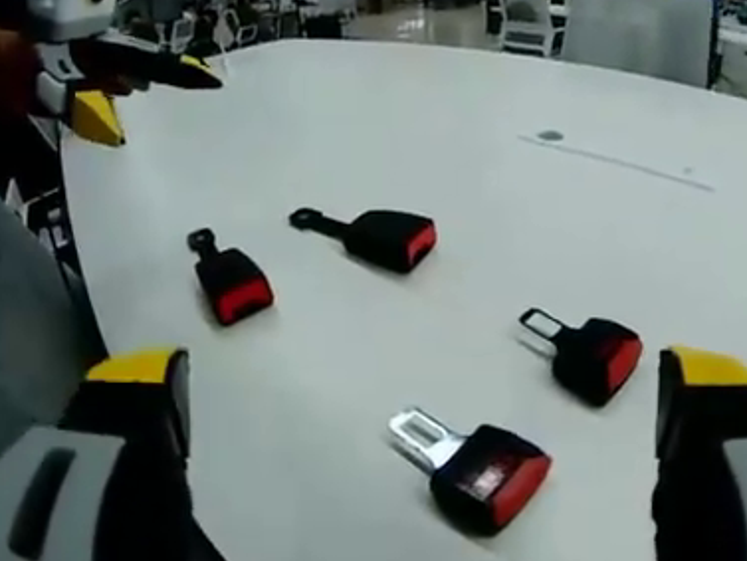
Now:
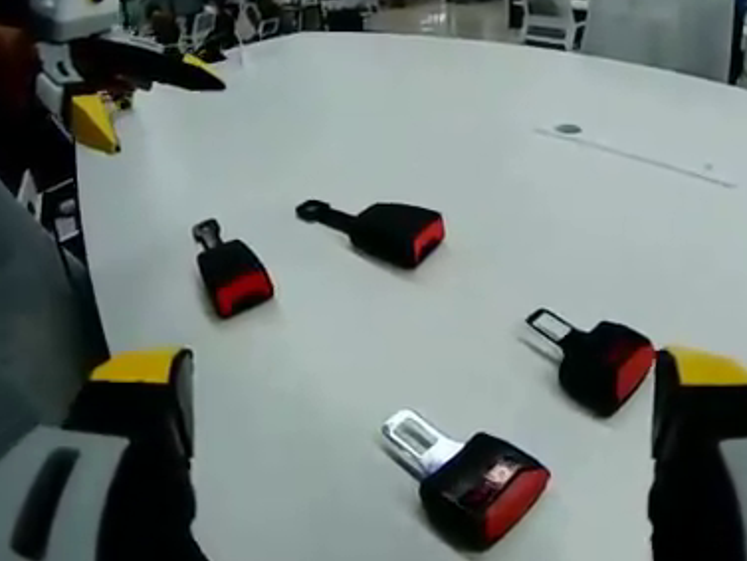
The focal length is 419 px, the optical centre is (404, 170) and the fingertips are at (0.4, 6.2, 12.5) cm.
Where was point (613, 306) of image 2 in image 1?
[600, 304]
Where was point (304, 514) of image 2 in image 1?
[316, 511]
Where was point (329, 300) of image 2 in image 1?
[326, 305]
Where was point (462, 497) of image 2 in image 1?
[472, 486]
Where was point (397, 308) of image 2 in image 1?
[392, 311]
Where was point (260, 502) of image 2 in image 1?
[272, 502]
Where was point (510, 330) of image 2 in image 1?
[503, 329]
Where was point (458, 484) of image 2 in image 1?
[467, 475]
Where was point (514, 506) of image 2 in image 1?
[519, 493]
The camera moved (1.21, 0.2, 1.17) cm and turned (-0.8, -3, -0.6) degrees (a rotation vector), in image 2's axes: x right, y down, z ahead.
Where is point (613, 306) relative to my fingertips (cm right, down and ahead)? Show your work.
In image 1: (600, 304)
Lens distortion: too large to triangulate
Depth by eye ≈ 26.9 cm
Right of the camera ≈ 15.3 cm
Down from the camera ≈ 10.0 cm
Offset = (right, down, depth) - fingertips = (15.3, 10.0, 26.9) - (0.4, 6.2, 12.5) = (14.9, 3.8, 14.4) cm
Would the fingertips close on that exact spot? no
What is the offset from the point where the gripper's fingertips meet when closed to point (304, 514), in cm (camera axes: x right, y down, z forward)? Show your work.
In image 1: (316, 511)
Lens distortion: too large to triangulate
Depth by eye ≈ 15.1 cm
Right of the camera ≈ -5.0 cm
Down from the camera ≈ 17.1 cm
Offset = (right, down, depth) - fingertips = (-5.0, 17.1, 15.1) - (0.4, 6.2, 12.5) = (-5.4, 10.9, 2.6) cm
Would the fingertips close on that exact spot? no
